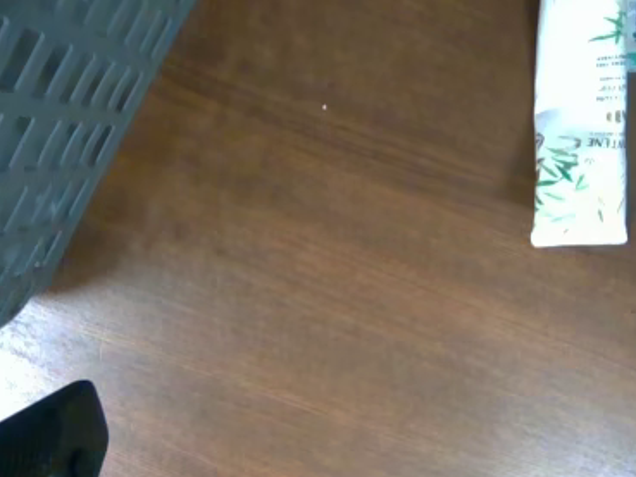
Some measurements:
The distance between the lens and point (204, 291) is 40 cm.
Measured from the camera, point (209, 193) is 39 cm away.
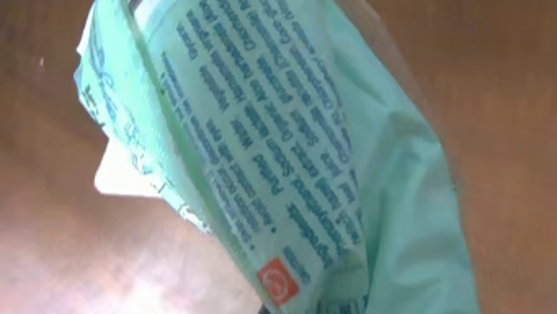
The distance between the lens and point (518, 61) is 20 cm.
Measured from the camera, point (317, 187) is 7 cm away.
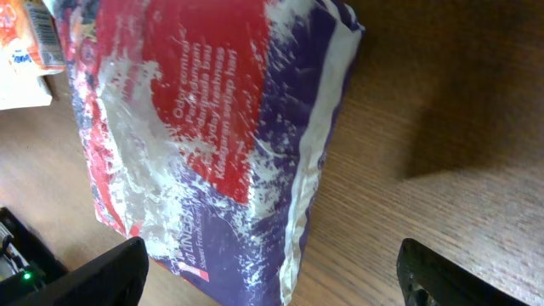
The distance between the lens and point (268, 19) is 7 cm.
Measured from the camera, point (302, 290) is 16 cm away.
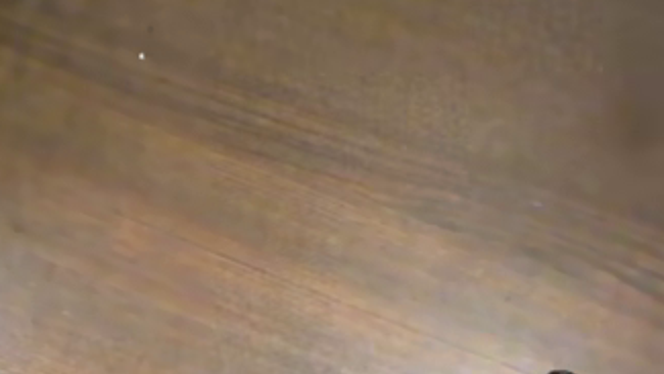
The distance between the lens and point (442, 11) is 39 cm.
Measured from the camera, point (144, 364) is 37 cm away.
